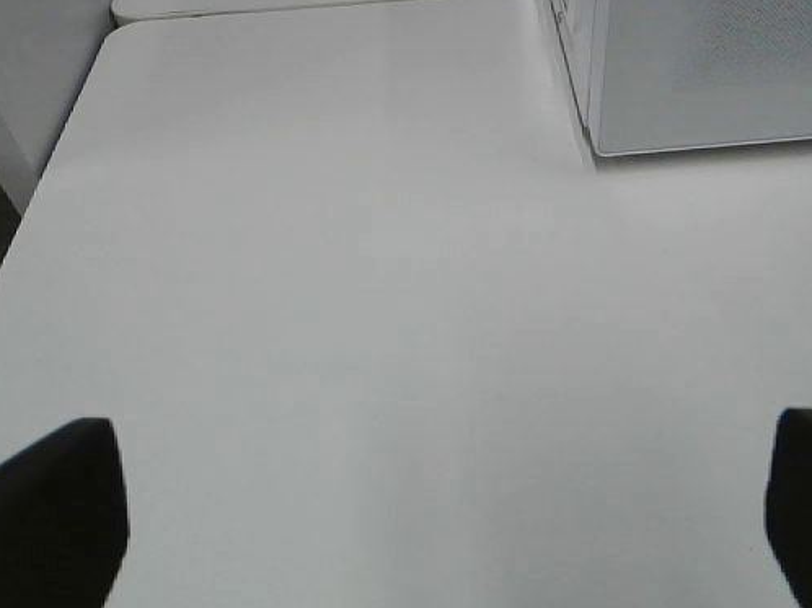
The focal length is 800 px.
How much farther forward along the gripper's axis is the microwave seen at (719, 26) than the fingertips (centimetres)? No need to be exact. 35 cm.
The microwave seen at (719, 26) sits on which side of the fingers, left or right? Right.
